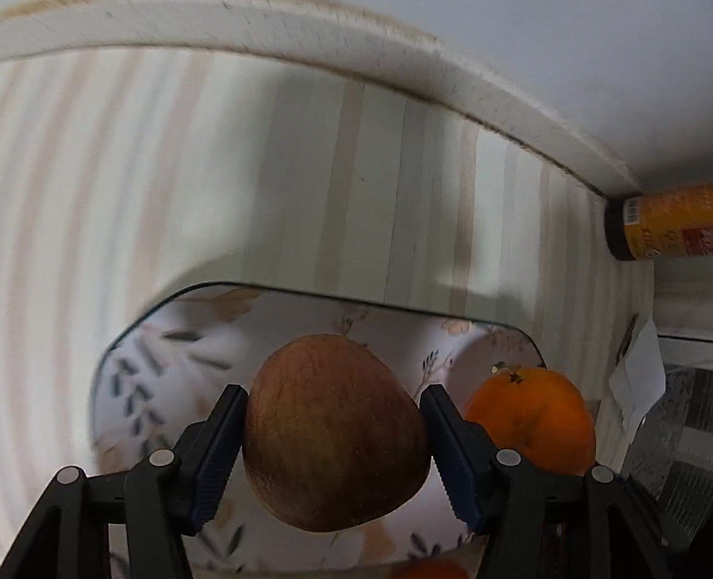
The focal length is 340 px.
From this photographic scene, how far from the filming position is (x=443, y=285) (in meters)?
0.204

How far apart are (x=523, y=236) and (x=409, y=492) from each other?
0.668 feet

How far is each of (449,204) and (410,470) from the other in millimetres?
165

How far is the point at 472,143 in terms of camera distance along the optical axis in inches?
8.41

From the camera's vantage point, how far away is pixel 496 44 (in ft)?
0.486

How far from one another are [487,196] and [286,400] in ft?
0.643

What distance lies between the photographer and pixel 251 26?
0.140 m

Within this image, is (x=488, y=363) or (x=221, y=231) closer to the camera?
(x=221, y=231)

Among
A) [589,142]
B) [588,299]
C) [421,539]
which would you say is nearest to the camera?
[421,539]

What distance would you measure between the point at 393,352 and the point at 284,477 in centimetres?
10.9

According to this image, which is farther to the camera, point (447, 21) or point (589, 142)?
point (589, 142)

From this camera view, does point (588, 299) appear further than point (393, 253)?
Yes

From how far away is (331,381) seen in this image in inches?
3.40

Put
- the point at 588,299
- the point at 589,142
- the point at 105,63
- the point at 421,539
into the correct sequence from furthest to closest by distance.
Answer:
the point at 588,299 → the point at 589,142 → the point at 421,539 → the point at 105,63

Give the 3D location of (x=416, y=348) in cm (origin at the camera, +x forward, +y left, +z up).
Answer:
(18.1, -3.3, -3.2)

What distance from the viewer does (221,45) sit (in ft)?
0.502

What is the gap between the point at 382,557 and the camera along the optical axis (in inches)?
6.44

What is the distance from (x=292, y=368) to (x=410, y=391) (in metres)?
0.112

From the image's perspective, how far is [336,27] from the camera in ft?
0.471

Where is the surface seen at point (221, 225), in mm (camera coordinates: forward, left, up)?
(161, 67, 33)

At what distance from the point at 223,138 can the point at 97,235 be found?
84mm

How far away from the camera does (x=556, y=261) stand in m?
0.244

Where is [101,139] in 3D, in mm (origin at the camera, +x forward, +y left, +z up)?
(135, 137, 84)
